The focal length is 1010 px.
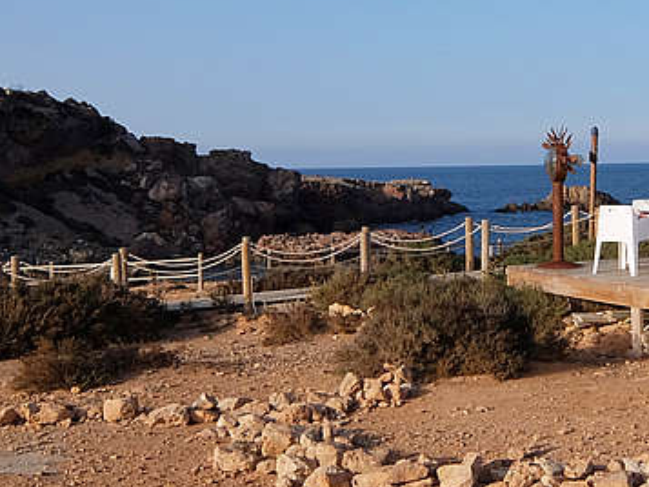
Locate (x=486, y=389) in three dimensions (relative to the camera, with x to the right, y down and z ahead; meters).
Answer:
(1.33, 1.19, 8.26)

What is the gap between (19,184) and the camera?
156 ft

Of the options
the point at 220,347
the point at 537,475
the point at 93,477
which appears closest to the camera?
the point at 537,475

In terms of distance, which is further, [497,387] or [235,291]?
[235,291]

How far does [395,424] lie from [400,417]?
22cm

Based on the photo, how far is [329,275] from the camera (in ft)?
56.2

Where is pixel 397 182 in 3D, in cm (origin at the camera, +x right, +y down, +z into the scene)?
(556, -465, 7648)

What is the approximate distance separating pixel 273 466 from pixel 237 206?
48.7 meters

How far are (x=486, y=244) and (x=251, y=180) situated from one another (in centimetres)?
4396

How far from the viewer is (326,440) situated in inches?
253

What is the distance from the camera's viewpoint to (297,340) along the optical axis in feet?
39.0

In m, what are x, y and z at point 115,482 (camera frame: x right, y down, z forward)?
(-1.25, 1.43, 6.24)

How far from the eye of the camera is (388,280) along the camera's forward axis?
13820 millimetres

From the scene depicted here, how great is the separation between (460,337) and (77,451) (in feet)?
11.1

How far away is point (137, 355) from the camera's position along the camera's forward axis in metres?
10.5

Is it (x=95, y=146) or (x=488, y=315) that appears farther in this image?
(x=95, y=146)

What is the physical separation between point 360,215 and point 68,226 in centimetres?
2466

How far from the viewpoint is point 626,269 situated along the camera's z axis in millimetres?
11033

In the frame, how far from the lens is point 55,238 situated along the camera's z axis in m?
43.4

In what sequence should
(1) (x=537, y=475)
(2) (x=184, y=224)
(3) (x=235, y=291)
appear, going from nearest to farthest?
(1) (x=537, y=475), (3) (x=235, y=291), (2) (x=184, y=224)

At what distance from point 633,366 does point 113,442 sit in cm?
455

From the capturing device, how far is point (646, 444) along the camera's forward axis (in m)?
6.35

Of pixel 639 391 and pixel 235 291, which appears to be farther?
pixel 235 291
